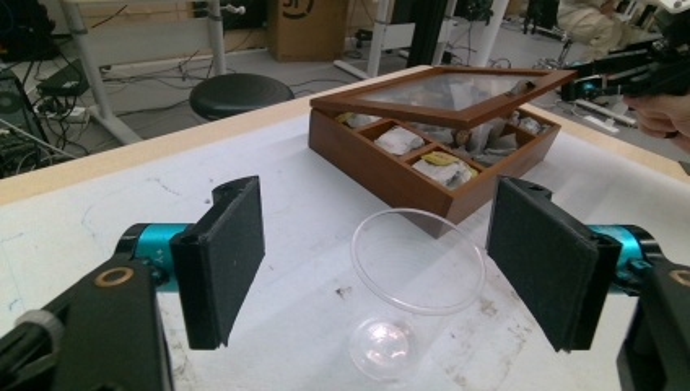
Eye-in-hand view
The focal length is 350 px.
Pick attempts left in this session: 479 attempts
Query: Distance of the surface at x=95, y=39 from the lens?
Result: 55.7 inches
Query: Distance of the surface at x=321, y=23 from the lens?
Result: 100.4 inches
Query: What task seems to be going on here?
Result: A wooden box of small packets is being opened or closed, with a clear cup nearby.
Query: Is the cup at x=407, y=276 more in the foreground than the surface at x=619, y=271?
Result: No
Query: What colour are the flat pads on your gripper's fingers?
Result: Black
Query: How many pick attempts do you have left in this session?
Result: I have 479 pick attempts left in this session.
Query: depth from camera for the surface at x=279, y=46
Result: 99.2 inches
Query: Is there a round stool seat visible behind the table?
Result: Yes, there is a round stool seat behind the table.
